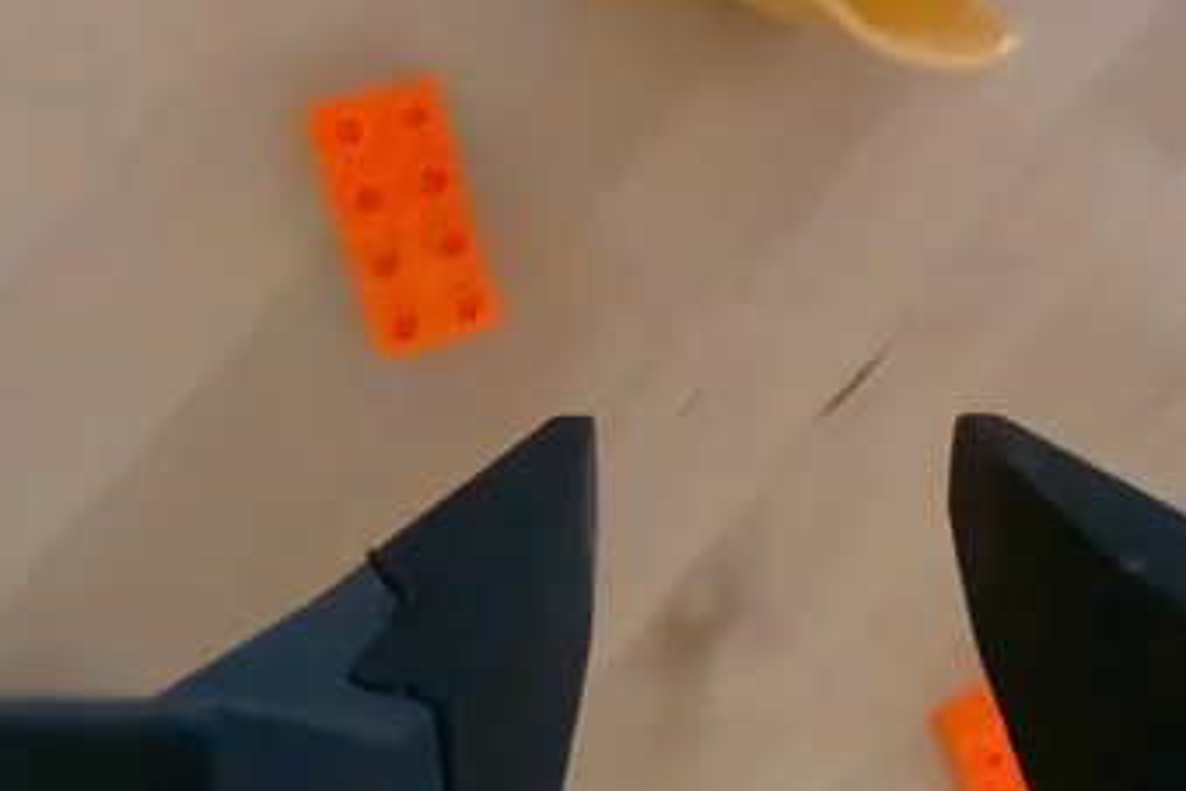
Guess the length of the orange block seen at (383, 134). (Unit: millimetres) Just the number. 63
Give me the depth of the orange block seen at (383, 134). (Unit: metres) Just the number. 0.269
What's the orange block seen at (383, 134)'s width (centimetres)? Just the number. 3.1
